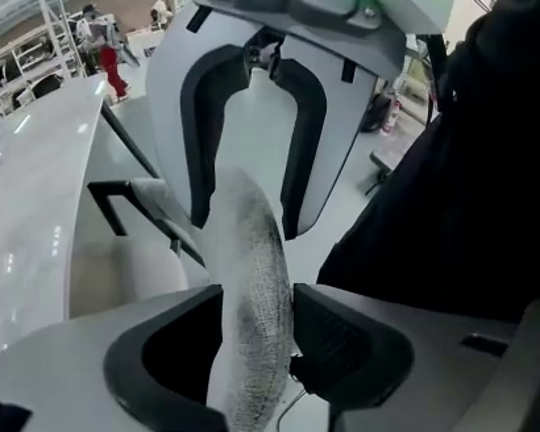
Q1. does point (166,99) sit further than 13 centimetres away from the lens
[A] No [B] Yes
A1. [A]

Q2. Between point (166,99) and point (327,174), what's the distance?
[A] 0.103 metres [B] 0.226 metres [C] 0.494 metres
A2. [A]

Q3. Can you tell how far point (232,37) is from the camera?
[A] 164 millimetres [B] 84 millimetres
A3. [B]

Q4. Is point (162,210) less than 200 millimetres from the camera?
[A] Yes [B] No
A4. [B]

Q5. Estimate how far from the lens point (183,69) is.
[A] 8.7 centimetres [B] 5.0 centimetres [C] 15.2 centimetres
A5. [A]

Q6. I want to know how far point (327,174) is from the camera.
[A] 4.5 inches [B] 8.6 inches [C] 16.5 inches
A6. [A]

